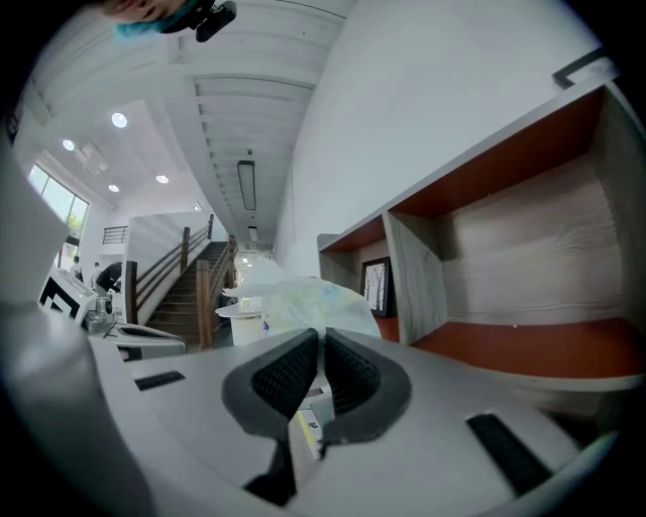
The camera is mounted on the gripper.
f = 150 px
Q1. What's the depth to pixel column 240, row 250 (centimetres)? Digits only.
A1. 446.0

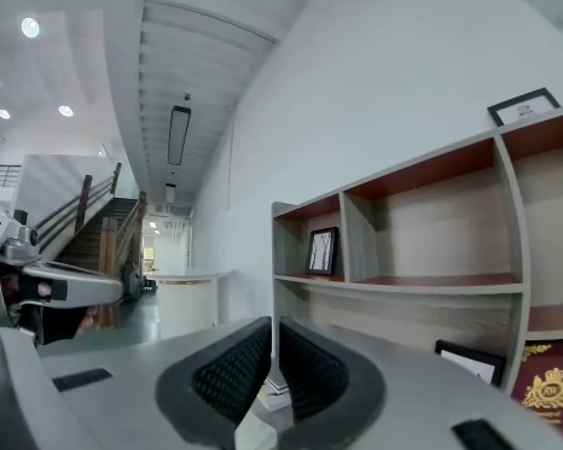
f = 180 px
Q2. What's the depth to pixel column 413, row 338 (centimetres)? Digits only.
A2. 32.3

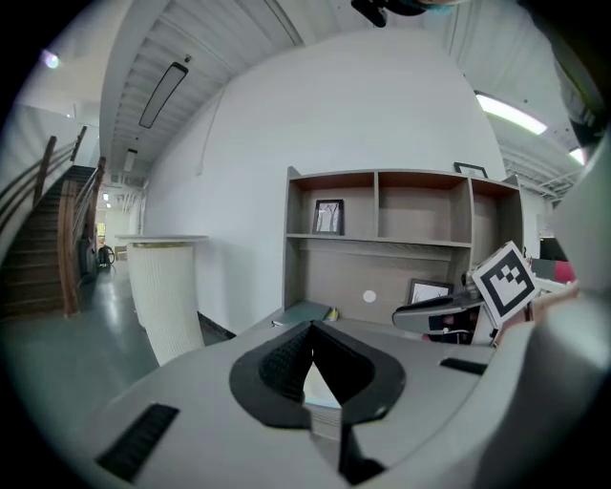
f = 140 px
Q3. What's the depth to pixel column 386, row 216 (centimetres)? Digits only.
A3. 49.6

